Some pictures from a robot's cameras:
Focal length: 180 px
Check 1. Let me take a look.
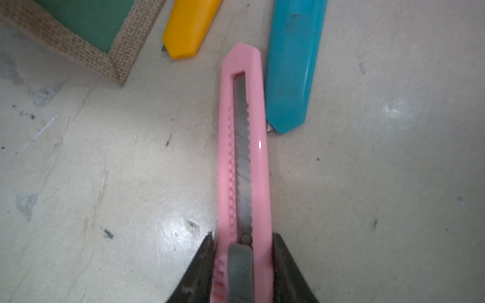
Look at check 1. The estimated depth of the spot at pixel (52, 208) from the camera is twelve centimetres.
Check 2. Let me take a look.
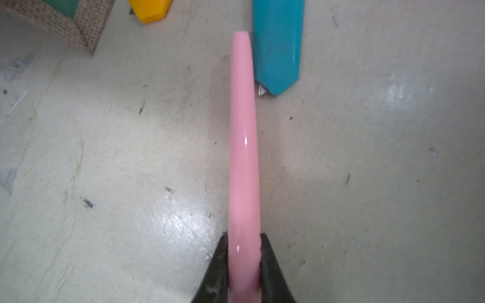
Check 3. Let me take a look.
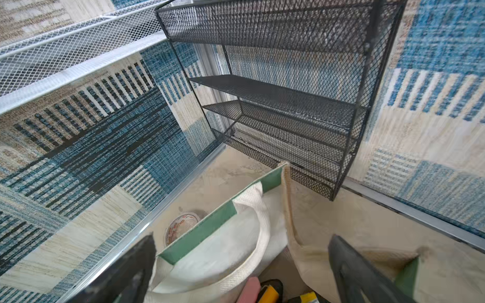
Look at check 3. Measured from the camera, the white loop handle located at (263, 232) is twenty-three centimetres away.
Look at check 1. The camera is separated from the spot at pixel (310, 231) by ten centimetres.
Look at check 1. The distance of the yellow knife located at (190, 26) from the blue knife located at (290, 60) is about six centimetres.
